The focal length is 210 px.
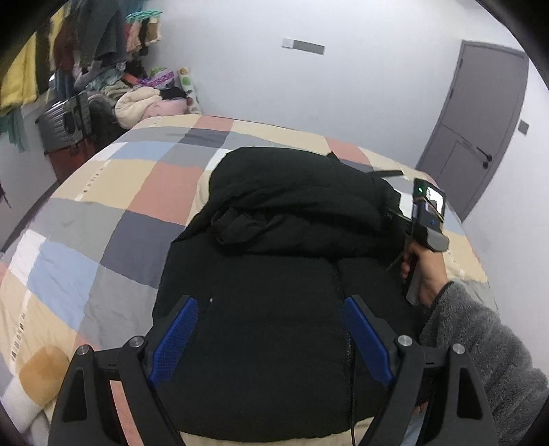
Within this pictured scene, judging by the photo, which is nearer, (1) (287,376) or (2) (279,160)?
(1) (287,376)

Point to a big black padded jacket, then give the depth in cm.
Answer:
[275, 274], 33.7 cm

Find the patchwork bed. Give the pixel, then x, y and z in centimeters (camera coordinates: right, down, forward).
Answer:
(103, 223), at (-43.1, -3.5, 41.2)

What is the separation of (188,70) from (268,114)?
0.901 m

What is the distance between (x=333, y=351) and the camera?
262 mm

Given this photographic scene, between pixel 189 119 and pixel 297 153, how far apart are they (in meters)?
0.841

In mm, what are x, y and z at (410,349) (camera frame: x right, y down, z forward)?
(58, 48, 65)

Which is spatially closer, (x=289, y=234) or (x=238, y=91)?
(x=289, y=234)

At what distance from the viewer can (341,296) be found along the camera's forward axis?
320mm

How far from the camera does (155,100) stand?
4.231ft

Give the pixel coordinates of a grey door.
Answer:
(480, 137)

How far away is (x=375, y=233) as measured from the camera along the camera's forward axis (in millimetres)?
385

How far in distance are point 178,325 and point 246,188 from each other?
0.288 m

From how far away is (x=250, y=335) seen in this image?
0.907 feet

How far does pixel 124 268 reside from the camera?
0.354m

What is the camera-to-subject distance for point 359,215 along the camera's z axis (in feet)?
1.193

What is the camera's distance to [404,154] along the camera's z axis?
1.715 metres

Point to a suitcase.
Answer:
[65, 124]

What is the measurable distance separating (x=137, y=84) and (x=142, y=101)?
26.5cm

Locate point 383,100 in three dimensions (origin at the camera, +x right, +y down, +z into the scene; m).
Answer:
(0.994, -1.217, 1.387)

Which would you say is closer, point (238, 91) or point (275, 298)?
point (275, 298)
